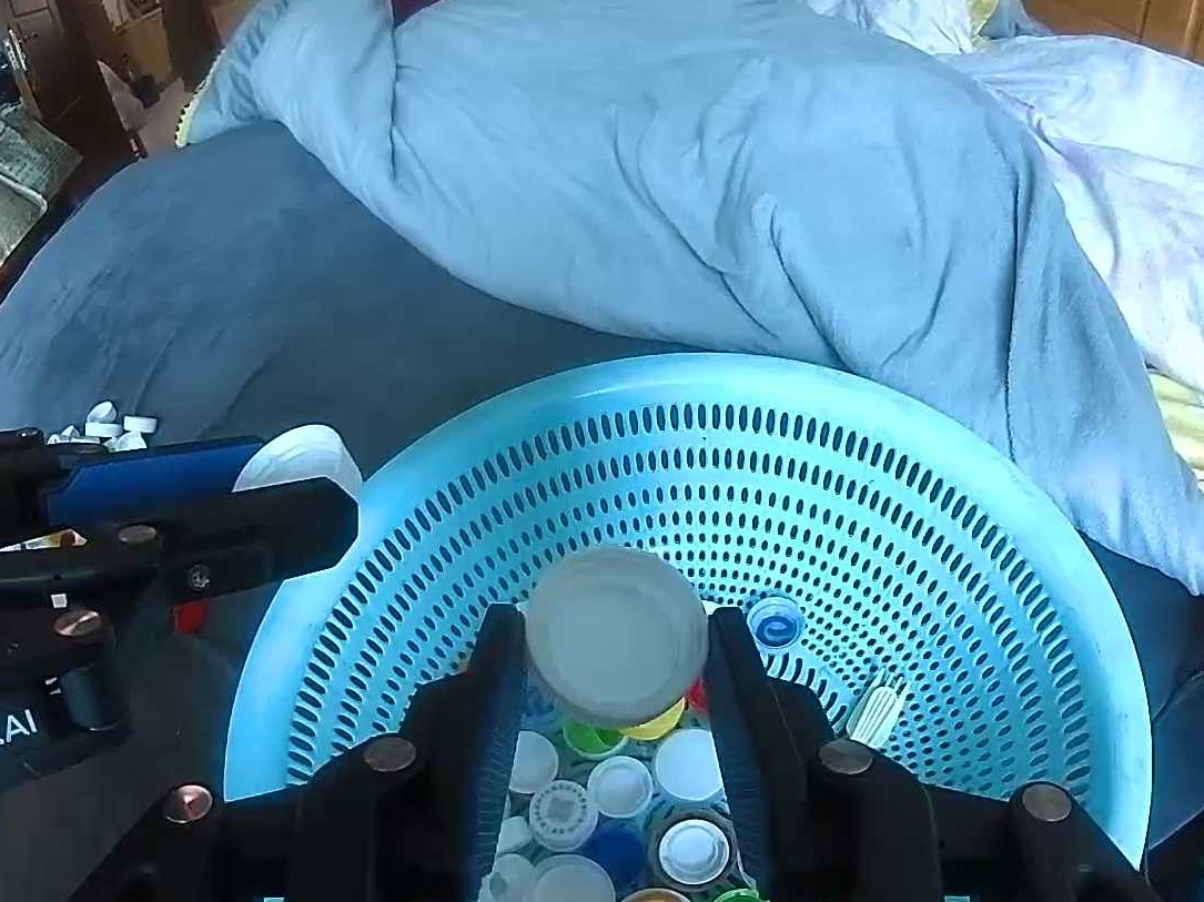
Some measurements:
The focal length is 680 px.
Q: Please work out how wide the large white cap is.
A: 1.3 inches
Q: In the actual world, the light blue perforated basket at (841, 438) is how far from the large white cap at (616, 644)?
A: 9.4 inches
